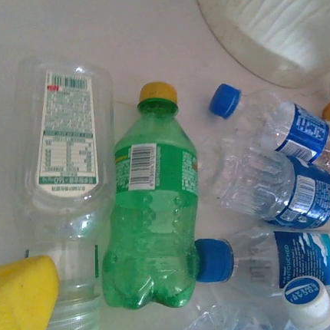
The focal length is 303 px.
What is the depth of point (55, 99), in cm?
17.6
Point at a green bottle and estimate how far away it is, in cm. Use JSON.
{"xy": [152, 220], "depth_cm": 18.4}
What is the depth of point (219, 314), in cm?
24.1
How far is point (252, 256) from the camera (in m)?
0.221
